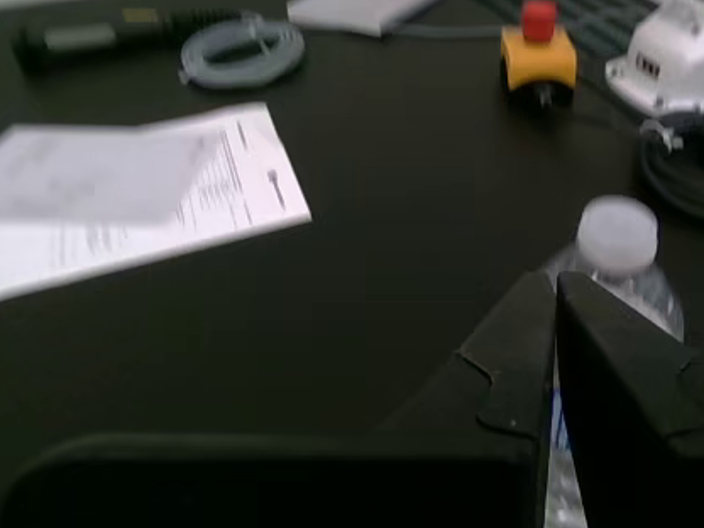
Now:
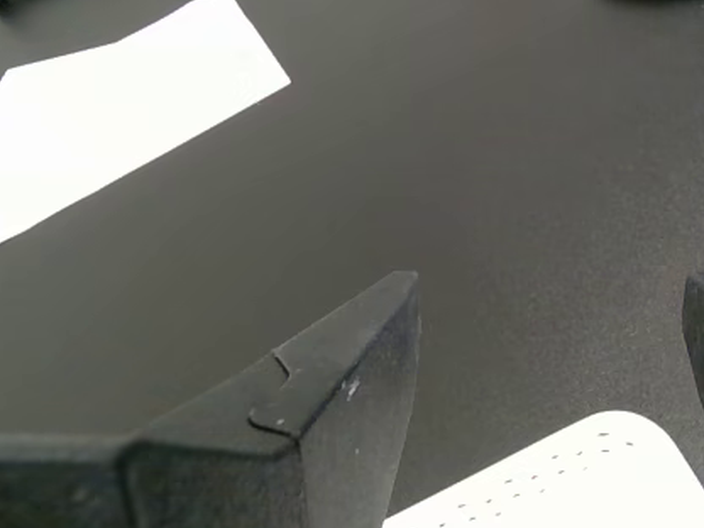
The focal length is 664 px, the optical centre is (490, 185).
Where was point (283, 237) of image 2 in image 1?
[263, 385]
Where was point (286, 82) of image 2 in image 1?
[306, 214]
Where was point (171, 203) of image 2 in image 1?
[146, 314]
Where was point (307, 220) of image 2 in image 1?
[294, 372]
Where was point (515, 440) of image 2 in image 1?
out of view
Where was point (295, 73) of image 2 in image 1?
[317, 208]
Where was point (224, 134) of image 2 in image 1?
[225, 252]
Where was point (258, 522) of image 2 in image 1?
on the gripper
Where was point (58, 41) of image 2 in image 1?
[78, 113]
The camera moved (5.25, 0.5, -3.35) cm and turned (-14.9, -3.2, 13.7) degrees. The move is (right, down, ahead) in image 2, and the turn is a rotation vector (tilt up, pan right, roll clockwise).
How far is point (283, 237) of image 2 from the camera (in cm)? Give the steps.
Match in image 1: (263, 385)
Lens distortion: small
Corrected for the turn = (263, 385) rotated by (14.9, 3.2, -13.7) degrees = (344, 247)
Parallax in x = 344 - 283 = 61 px
Pixels from centre = 344 - 490 = -146 px
Depth = (focal length · move right - pixels from centre · move ahead) / parallax = (664 · 5.25 - (-146) · (-3.35)) / 61 = (3486 - 489.1) / 61 = 2996.9 / 61 = 49.1 cm
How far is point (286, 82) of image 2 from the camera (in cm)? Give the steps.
Match in image 1: (306, 214)
Lens distortion: small
Corrected for the turn = (306, 214) rotated by (14.9, 3.2, -13.7) degrees = (334, 80)
Parallax in x = 334 - 286 = 48 px
Pixels from centre = 334 - 490 = -156 px
Depth = (focal length · move right - pixels from centre · move ahead) / parallax = (664 · 5.25 - (-156) · (-3.35)) / 48 = (3486 - 522.6) / 48 = 2963.4 / 48 = 61.7 cm
